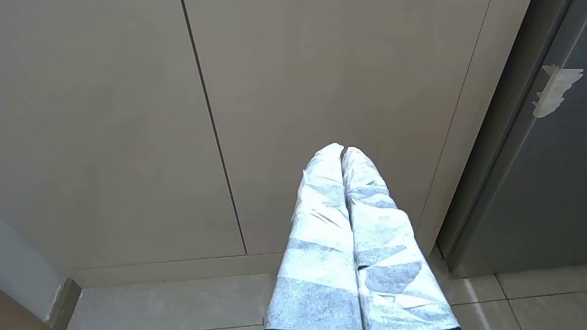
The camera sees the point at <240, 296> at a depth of 104.4 cm.
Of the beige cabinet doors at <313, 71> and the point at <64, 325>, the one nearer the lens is the beige cabinet doors at <313, 71>.
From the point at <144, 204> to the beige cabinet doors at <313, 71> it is 47.5 cm.
